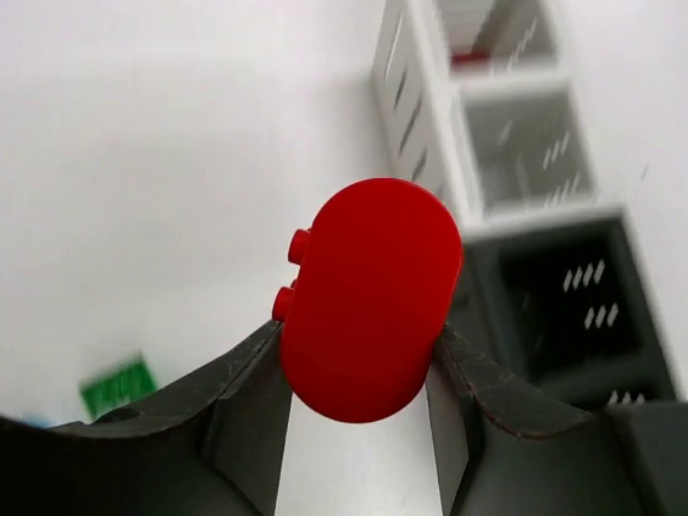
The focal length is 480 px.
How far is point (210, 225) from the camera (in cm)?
38.3
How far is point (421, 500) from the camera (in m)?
0.370
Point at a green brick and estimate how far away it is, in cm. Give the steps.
Position in the image: (125, 384)
Edge pixels: (84, 403), (149, 372)
Apparent size = sqrt((149 - 84)^2 + (403 - 372)^2) = 72 px
Real size: about 4.8 cm
Depth = focal length * real size / apparent size = 480 * 4.8 / 72 = 32.0 cm
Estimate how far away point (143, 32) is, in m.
0.405
